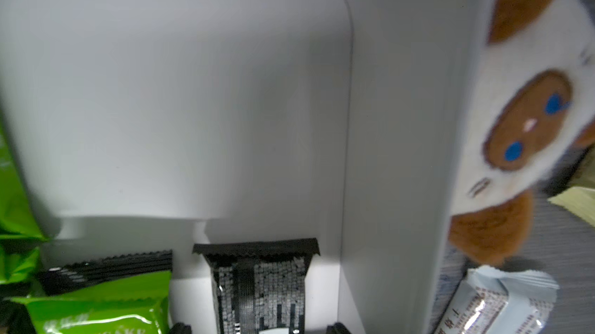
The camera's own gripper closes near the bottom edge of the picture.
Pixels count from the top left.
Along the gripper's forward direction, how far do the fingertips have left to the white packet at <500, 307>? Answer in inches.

1.0 inches

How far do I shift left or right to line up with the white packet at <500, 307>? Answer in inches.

Right by 4.8 inches

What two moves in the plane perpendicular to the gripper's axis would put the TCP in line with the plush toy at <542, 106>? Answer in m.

Right by 0.080 meters / up by 0.079 meters

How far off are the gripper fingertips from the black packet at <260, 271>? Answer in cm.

2.3 centimeters

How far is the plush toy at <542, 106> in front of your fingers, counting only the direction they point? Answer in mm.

11 millimeters

